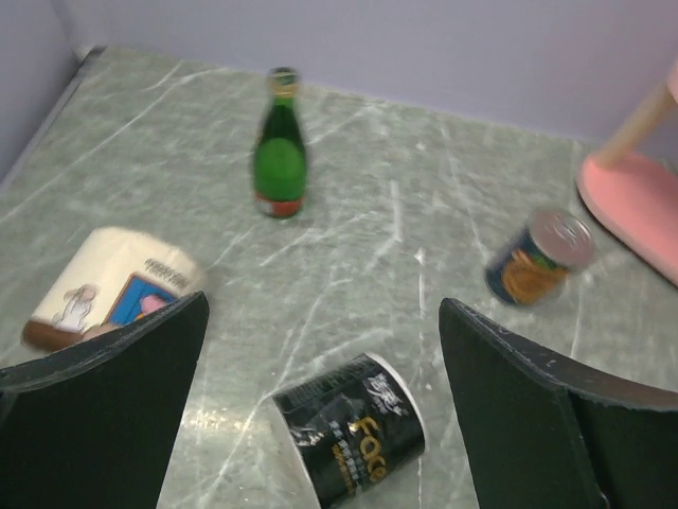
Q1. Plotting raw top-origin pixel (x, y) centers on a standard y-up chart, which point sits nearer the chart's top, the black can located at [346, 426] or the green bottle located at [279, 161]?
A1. the black can

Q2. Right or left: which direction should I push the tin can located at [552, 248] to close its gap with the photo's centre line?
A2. left

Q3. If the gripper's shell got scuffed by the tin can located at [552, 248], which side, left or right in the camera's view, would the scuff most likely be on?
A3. right

